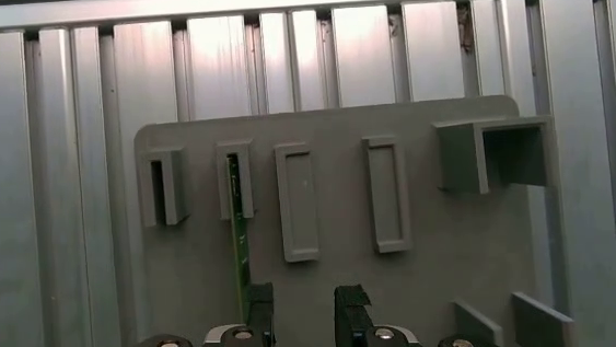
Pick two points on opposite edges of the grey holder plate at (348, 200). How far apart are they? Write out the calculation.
Actual size: about 20.5 cm
Edges: (147, 266), (530, 233)
Size in pixels = sqrt((530 - 147)^2 + (266 - 233)^2) = 384 px
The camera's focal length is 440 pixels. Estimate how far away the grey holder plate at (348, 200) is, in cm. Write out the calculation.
Depth = focal length * actual size / size in pixels = 440 * 20.5 / 384 = 23.5 cm
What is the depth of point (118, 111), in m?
0.23
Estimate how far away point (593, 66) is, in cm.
24.4
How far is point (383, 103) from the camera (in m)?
0.24
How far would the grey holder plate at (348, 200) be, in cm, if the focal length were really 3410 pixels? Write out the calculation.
Depth = focal length * actual size / size in pixels = 3410 * 20.5 / 384 = 182.0 cm
